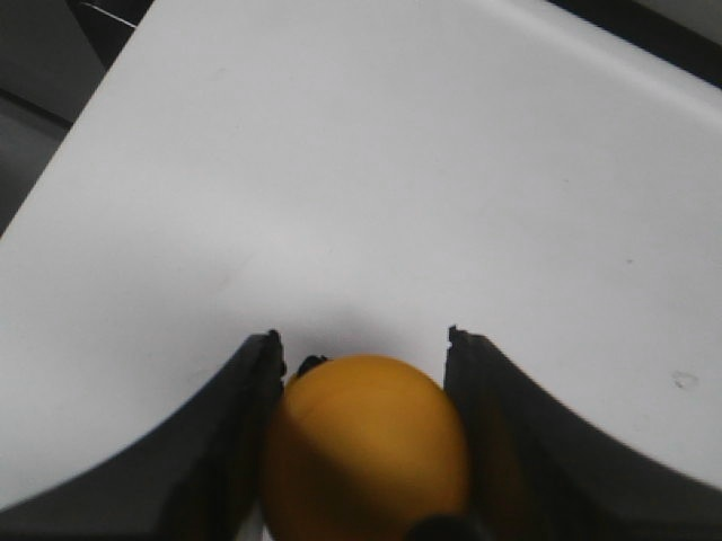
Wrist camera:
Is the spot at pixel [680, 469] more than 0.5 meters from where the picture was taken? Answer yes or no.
No
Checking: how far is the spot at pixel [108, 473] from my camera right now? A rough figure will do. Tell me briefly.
Close to 0.07 meters.
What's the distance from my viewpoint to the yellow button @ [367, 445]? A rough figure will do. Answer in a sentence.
I'd estimate 0.10 meters.
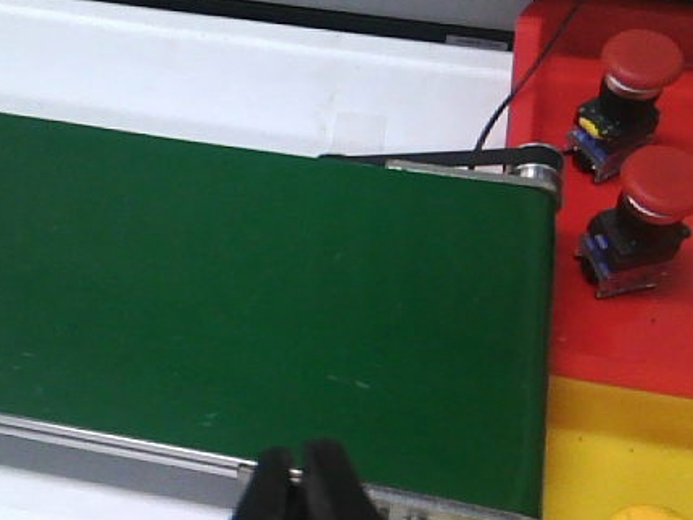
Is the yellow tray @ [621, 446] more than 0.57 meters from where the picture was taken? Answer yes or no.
No
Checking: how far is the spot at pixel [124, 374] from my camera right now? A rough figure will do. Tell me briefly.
Close to 0.31 meters.
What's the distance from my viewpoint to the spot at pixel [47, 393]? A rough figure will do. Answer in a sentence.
I'd estimate 0.30 meters.
